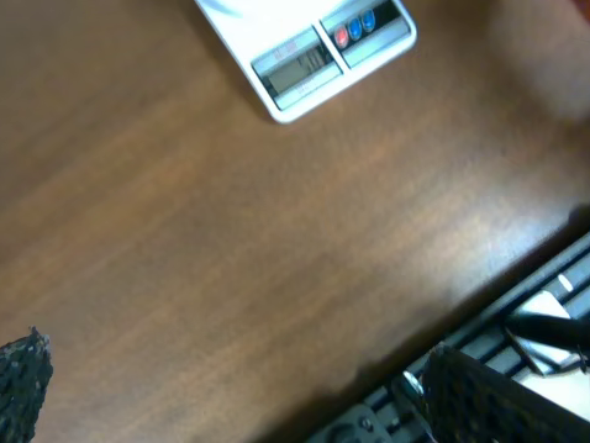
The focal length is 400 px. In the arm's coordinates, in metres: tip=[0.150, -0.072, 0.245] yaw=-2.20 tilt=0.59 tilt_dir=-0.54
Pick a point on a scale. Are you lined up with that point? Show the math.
Scale: at (307, 43)
Where the gripper would land: (260, 299)
Offset right in the image ≈ 0.042 m
Offset up in the image ≈ 0.226 m
Image right, in the arm's axes = (cos(yaw), sin(yaw)) = (cos(-2.20), sin(-2.20)) = (-0.589, -0.808)
Image up, in the arm's axes = (-sin(yaw), cos(yaw)) = (0.808, -0.589)
Move = offset right × image right + offset up × image up = 0.042 × (-0.589, -0.808) + 0.226 × (0.808, -0.589) = (0.158, -0.167) m
Goal = tip + move = (0.150, -0.072) + (0.158, -0.167) = (0.308, -0.239) m
Distance to move = √(0.158² + (-0.167)²) = 0.230 m
Lined up (within 0.02 m)? 0.230 ≥ 0.02, so no
